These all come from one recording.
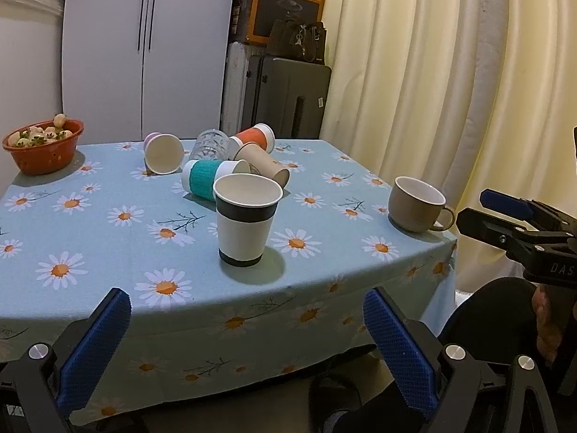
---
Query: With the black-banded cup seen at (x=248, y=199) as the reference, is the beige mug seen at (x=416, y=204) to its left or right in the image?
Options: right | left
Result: right
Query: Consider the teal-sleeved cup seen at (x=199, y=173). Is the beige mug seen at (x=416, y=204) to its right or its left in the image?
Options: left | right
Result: right
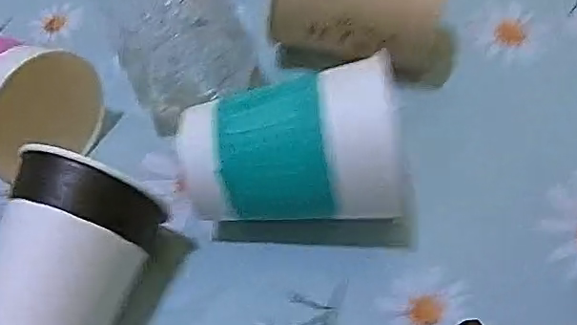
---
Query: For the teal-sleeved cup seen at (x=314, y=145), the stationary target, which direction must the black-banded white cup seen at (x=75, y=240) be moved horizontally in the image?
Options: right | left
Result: right
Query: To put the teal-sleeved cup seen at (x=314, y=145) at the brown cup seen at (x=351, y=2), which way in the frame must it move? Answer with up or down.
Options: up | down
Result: up
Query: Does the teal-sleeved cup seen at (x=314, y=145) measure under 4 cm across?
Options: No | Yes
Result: No
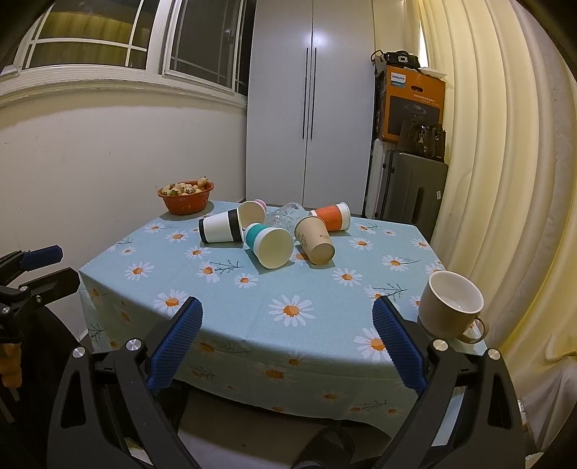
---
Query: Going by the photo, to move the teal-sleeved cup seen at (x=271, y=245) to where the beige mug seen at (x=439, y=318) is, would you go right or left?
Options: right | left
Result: right
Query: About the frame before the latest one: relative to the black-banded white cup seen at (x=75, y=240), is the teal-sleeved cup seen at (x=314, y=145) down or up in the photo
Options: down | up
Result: up
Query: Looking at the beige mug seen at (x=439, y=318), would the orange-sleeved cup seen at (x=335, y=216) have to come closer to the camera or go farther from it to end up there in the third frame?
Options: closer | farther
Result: closer
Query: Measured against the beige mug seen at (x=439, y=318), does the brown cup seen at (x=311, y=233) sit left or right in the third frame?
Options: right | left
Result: left
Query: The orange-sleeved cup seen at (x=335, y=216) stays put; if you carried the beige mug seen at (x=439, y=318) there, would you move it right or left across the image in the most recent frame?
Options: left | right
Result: left
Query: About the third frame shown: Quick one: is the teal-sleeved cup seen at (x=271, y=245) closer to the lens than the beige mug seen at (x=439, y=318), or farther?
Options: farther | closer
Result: farther
